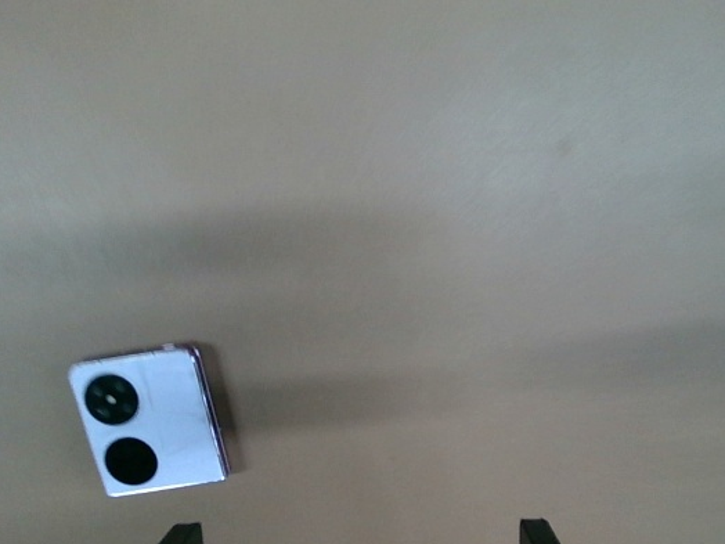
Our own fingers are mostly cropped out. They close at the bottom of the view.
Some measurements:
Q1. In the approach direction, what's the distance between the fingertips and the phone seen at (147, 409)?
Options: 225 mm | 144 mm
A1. 144 mm

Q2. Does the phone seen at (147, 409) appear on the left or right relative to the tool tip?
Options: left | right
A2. left

